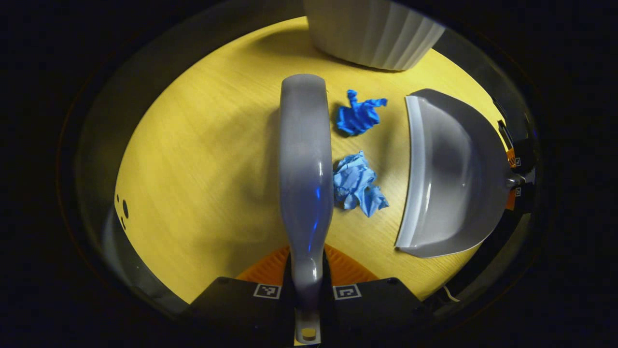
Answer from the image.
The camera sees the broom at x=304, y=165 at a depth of 8.2 cm.
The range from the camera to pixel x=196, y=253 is 13.7 cm.
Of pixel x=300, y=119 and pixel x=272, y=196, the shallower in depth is pixel x=300, y=119.
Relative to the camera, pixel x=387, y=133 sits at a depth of 14.2 cm.
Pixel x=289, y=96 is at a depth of 8.7 cm.
